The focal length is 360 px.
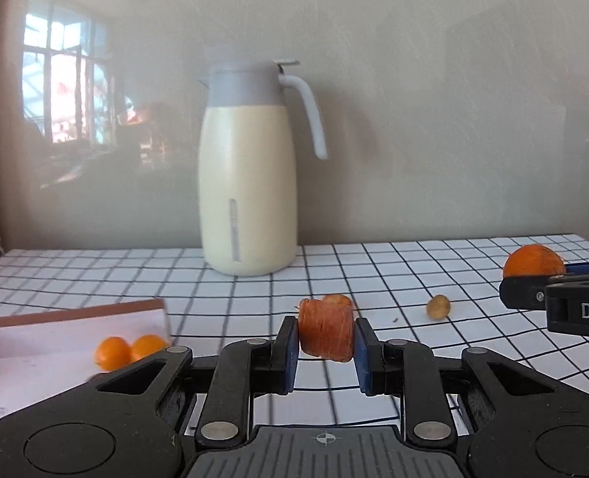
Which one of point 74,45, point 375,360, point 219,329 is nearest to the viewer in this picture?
point 375,360

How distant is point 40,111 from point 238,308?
537 millimetres

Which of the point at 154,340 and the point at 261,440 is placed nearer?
the point at 261,440

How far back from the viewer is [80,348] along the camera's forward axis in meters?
0.303

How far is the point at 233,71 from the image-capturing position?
16.06 inches

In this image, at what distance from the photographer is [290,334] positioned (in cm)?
12.2

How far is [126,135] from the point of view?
1.823 ft

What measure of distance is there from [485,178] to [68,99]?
0.778 meters

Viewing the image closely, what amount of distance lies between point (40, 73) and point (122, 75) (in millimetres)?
193

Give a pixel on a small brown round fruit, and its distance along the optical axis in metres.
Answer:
[438, 307], 0.360 metres

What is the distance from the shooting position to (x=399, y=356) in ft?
0.321

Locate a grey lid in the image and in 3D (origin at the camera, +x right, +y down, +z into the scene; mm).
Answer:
(242, 87), at (-66, -185, 414)

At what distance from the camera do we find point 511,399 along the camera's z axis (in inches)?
2.46

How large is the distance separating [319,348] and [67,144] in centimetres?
63.1

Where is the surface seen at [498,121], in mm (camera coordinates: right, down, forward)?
(369, -218, 565)

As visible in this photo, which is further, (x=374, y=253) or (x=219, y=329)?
(x=374, y=253)

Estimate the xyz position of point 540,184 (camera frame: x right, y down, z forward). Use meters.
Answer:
(0.492, -0.110, 0.605)

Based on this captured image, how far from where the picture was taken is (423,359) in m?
0.087

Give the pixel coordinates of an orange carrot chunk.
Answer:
(327, 333)

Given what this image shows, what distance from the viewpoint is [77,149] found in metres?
0.558

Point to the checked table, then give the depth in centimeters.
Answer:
(472, 273), 47.4 centimeters
